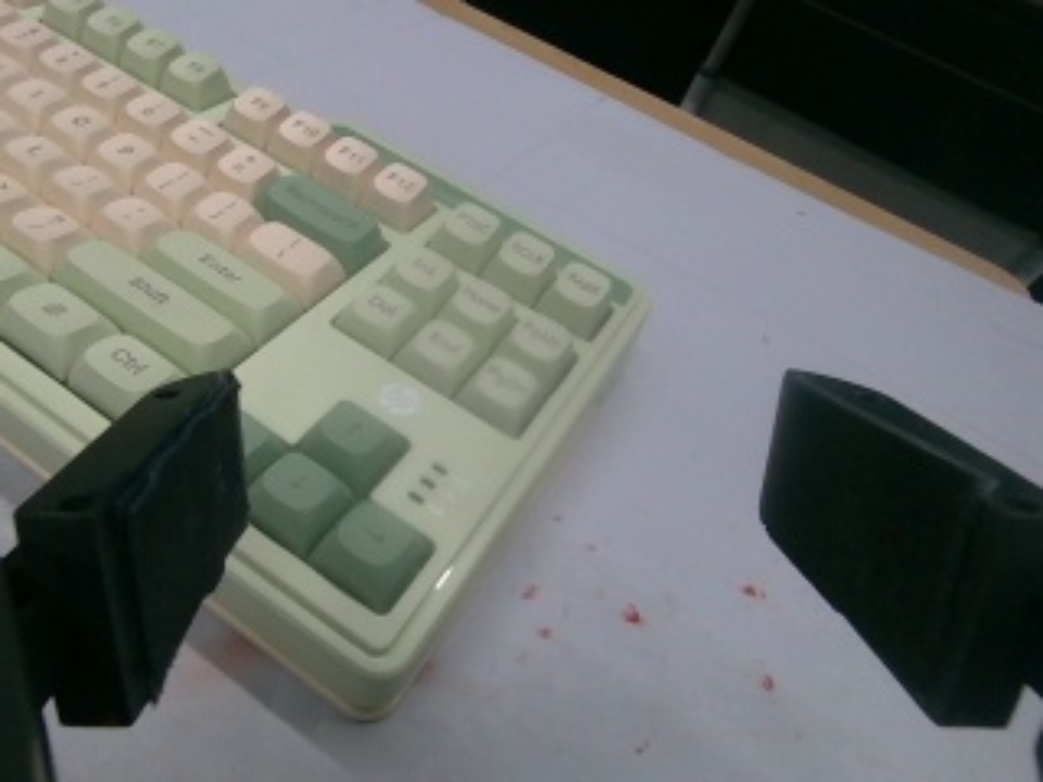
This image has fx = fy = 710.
The arrow key seen at <337, 490> has a width of 1.7 centimeters.
From the lens, the arrow key seen at <337, 490> is about 14.8 centimeters away.
